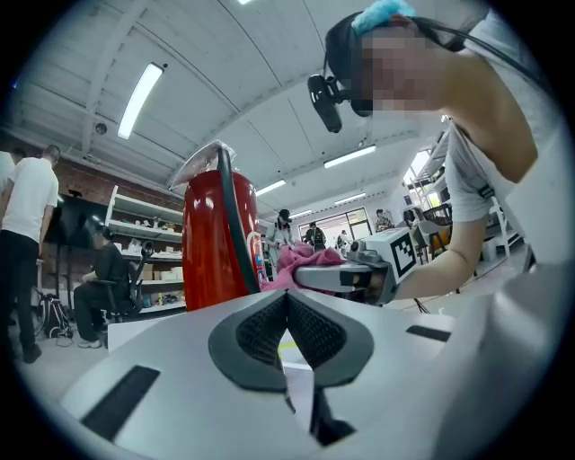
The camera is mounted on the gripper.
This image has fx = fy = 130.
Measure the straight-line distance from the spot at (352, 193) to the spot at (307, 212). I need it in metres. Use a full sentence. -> Taking depth into account, the spot at (352, 193) and the spot at (307, 212) are 1.94 metres apart.
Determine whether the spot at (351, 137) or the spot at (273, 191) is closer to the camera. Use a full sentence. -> Comparing how far the spot at (351, 137) and the spot at (273, 191) are from the camera, the nearer is the spot at (351, 137).
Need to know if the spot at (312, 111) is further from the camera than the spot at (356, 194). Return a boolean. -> false
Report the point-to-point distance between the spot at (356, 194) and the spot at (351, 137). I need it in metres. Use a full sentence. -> The Euclidean distance from the spot at (356, 194) to the spot at (351, 137) measures 2.69 metres.
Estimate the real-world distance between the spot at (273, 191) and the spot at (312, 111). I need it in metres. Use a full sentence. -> The distance from the spot at (273, 191) to the spot at (312, 111) is 2.67 metres.
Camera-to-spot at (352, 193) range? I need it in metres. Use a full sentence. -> Along the camera's viewing axis, the spot at (352, 193) is 4.83 metres out.
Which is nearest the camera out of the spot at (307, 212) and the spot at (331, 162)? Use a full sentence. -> Measured from the camera, the closer of the spot at (307, 212) and the spot at (331, 162) is the spot at (331, 162).
